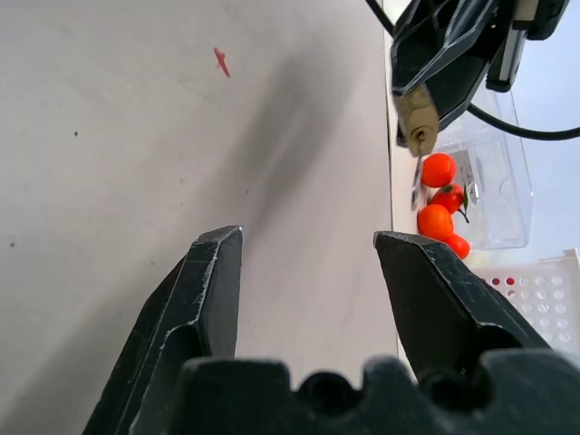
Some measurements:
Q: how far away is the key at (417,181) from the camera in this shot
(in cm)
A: Approximately 43.5 centimeters
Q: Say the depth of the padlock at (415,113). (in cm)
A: Approximately 12.0 centimeters
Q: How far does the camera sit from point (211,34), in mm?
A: Approximately 185 millimeters
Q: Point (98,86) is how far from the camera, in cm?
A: Approximately 13.1 centimeters
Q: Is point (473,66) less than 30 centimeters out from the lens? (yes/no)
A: Yes
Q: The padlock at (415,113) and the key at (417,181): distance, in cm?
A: Approximately 33.5 centimeters
